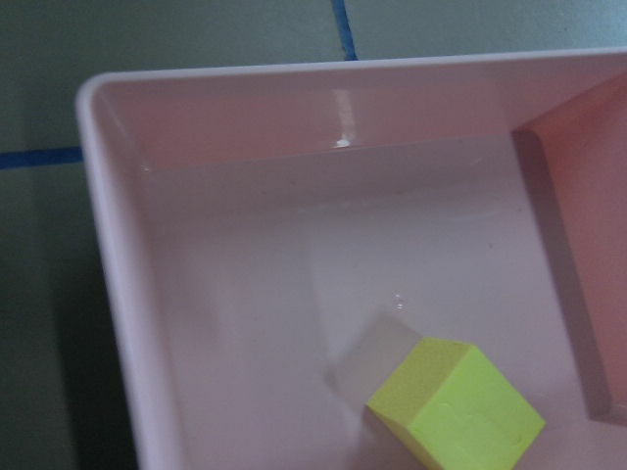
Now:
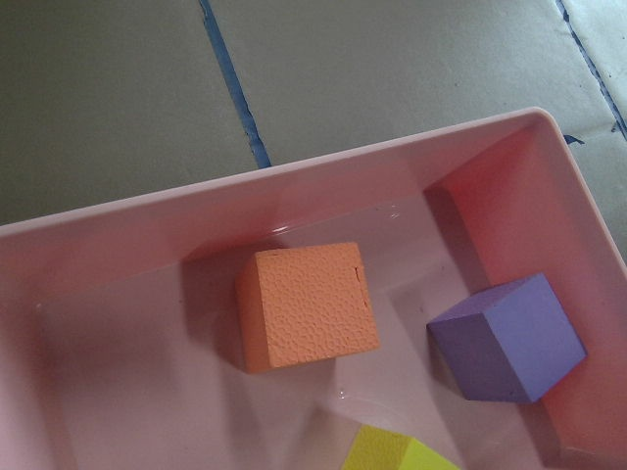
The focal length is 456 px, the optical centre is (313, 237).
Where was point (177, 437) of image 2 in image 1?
[248, 310]
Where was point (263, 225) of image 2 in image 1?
[349, 135]
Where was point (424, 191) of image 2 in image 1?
[513, 132]
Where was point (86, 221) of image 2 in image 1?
[203, 87]
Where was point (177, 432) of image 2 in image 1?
[249, 306]
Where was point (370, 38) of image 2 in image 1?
out of view
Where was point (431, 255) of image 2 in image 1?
[509, 195]
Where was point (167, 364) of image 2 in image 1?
[246, 247]
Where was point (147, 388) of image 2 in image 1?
[228, 264]
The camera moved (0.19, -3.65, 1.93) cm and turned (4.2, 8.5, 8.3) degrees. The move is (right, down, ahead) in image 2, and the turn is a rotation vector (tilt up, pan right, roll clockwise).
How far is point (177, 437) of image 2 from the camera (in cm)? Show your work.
In image 1: (248, 310)
Lens distortion: small
Corrected for the turn = (248, 310) rotated by (-4.2, -8.5, -8.3) degrees = (190, 362)
Disparity in y = 362 - 437 = -75 px
Pixels from centre = 362 - 237 = 125 px
Depth = (focal length × move down - pixels from centre × move ahead) / disparity = (456 × (-3.65) - 125 × 1.93) / (-75) = (-1664.4 - 241.25) / (-75) = -1905.65 / (-75) = 25.4 cm
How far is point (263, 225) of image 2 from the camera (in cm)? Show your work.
In image 1: (349, 135)
Lens distortion: small
Corrected for the turn = (349, 135) rotated by (-4.2, -8.5, -8.3) degrees = (269, 170)
Disparity in y = 170 - 225 = -55 px
Pixels from centre = 170 - 237 = -67 px
Depth = (focal length × move down - pixels from centre × move ahead) / disparity = (456 × (-3.65) - (-67) × 1.93) / (-55) = (-1664.4 - (-129.31)) / (-55) = -1535.09 / (-55) = 27.9 cm
